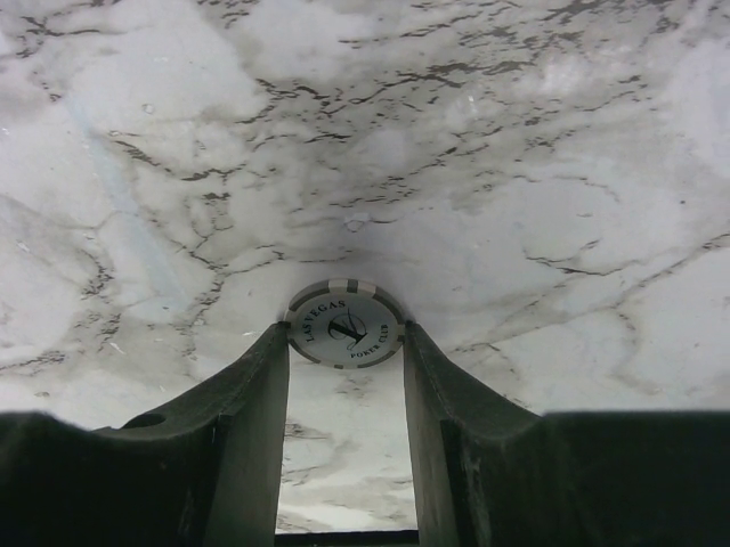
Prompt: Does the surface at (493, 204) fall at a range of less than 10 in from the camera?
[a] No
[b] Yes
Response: [b]

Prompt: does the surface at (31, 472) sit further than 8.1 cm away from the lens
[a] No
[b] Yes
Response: [a]

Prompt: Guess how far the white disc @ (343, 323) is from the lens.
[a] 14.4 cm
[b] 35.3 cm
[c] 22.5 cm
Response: [a]

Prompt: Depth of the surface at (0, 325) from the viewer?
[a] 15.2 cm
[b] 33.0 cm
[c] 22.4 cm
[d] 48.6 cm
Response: [a]

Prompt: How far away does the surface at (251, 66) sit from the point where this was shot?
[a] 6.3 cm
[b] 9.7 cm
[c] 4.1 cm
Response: [b]

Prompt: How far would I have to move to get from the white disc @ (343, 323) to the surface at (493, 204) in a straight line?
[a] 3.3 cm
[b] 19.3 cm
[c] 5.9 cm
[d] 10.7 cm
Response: [c]

